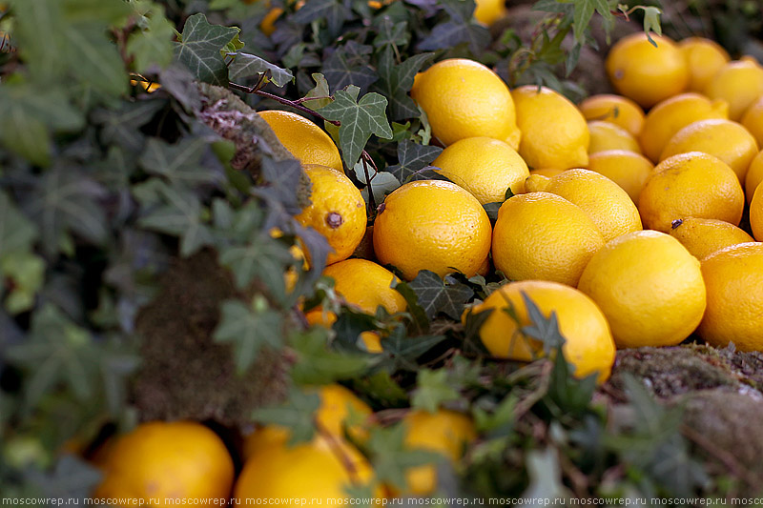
the green ivy leaf near x=358, y=120 width: 1.5 inches
estimated width of the glossy lemon skin near x=432, y=230: 2.2 inches
distance from camera to the bright yellow citrus fruit near x=303, y=474: 14.6 inches
the lemon near x=569, y=320 measured length: 3.0 inches
